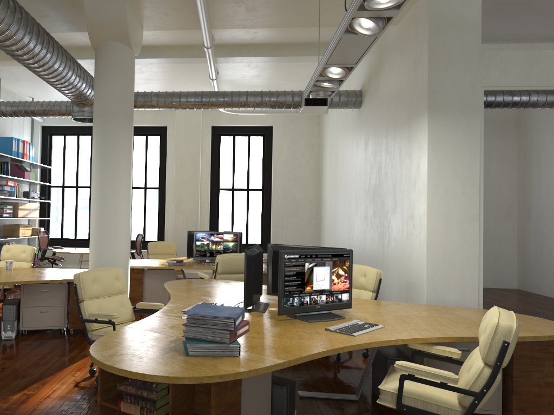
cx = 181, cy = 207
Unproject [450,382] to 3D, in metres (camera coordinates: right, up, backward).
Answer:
(1.53, -1.00, -2.73)

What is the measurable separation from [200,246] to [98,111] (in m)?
3.37

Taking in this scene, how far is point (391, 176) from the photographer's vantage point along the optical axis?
21.2 ft

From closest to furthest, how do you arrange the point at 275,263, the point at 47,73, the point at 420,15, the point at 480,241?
1. the point at 275,263
2. the point at 480,241
3. the point at 420,15
4. the point at 47,73

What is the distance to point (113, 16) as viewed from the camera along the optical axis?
18.9 ft

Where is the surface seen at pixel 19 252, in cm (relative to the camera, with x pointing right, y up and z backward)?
(-265, -73, -786)

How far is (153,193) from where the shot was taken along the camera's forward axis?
19383 millimetres

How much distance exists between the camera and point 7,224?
11.3 metres

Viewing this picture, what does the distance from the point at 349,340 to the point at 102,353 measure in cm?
163

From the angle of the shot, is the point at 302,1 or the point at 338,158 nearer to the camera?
the point at 302,1

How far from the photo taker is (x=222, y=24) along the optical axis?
6443 mm

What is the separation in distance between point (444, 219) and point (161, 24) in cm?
426

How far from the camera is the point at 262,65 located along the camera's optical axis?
29.6 feet

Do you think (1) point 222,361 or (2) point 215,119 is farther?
(2) point 215,119

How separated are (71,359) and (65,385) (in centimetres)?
81

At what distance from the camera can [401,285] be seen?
235 inches

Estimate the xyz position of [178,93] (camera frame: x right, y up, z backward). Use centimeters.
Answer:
(-4, 201, -844)

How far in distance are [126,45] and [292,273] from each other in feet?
12.3

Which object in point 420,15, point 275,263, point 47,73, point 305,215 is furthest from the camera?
point 305,215

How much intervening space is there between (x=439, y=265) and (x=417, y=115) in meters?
1.73

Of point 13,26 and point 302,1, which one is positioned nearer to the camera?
point 13,26

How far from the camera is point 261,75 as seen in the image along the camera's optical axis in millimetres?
9681

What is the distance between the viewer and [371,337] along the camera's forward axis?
3.27 m
